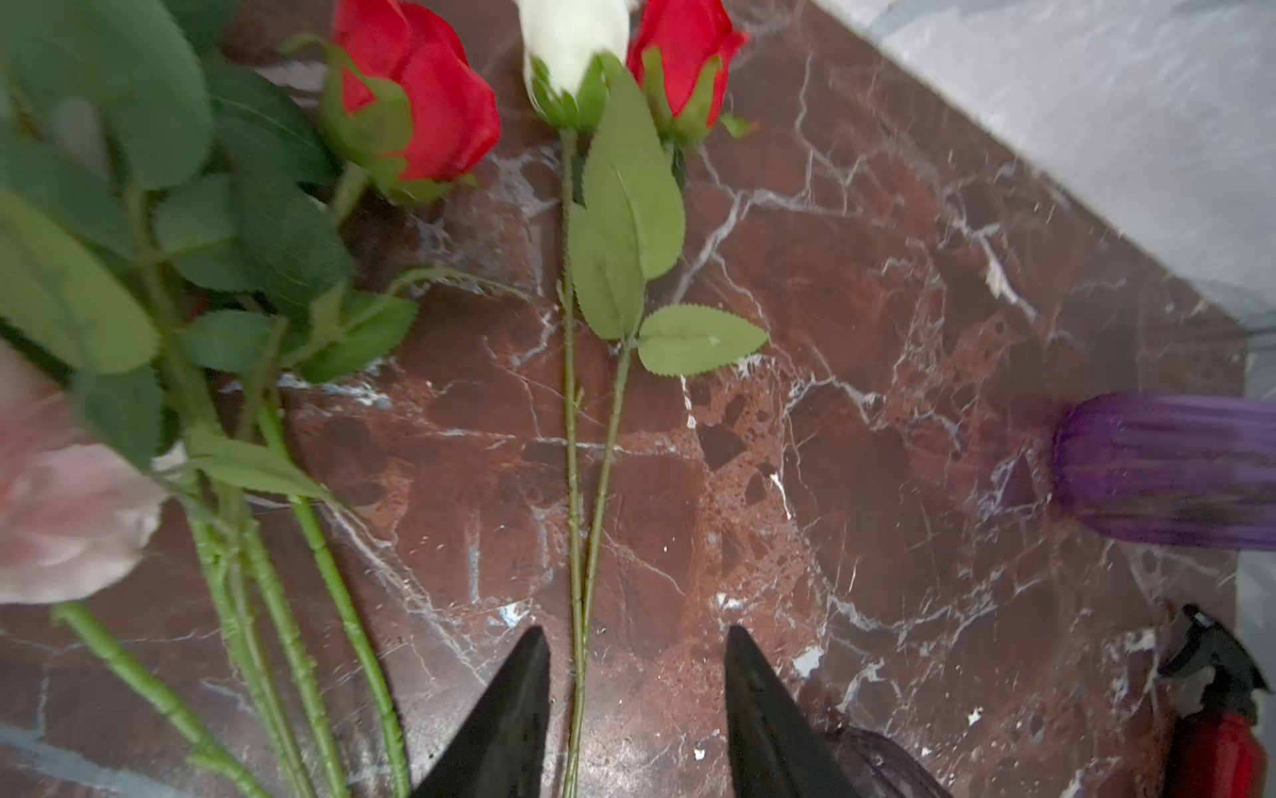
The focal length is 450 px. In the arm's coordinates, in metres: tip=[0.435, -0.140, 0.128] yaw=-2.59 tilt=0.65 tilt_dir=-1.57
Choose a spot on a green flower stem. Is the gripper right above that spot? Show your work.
Green flower stem: at (210, 757)
Spot straight below the gripper: (535, 536)
Error right in the picture ≈ -0.106 m
Error up in the picture ≈ -0.052 m
Picture right, in the arm's axes = (cos(yaw), sin(yaw)) = (cos(-2.59), sin(-2.59)) = (-0.852, -0.524)
Picture up, in the arm's axes = (-sin(yaw), cos(yaw)) = (0.524, -0.852)
Move = error right · picture right + error up · picture up = -0.106 · (-0.852, -0.524) + (-0.052) · (0.524, -0.852) = (0.063, 0.100) m
Target = tip + move = (0.435, -0.140) + (0.063, 0.100) = (0.498, -0.040) m
Distance to move = √(0.063² + 0.100²) = 0.118 m
Lined up (within 0.02 m)? 0.118 ≥ 0.02, so no
